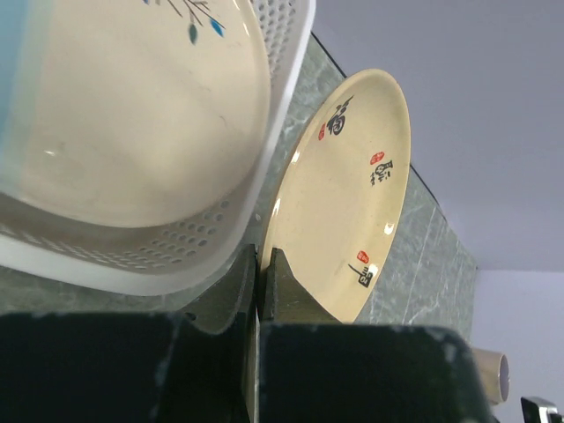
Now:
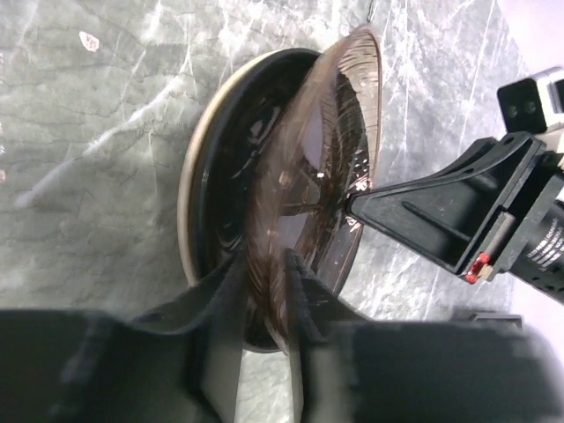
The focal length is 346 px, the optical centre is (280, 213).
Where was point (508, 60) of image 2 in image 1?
[447, 243]
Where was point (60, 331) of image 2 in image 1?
on the gripper
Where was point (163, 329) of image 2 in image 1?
on the gripper
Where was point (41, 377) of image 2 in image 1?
on the gripper
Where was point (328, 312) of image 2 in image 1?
on the gripper
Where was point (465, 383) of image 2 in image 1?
on the gripper
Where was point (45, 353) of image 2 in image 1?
on the gripper
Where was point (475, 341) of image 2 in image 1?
on the gripper
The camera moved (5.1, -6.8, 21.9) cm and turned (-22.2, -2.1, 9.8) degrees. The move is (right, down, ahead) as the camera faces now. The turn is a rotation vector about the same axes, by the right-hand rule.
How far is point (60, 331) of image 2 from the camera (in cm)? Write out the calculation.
Same point in image 1: it moves with the camera, so can't triangulate
Depth by eye ≈ 3.3 cm
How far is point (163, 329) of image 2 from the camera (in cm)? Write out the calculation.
Same point in image 1: it moves with the camera, so can't triangulate
Depth by eye ≈ 6.4 cm
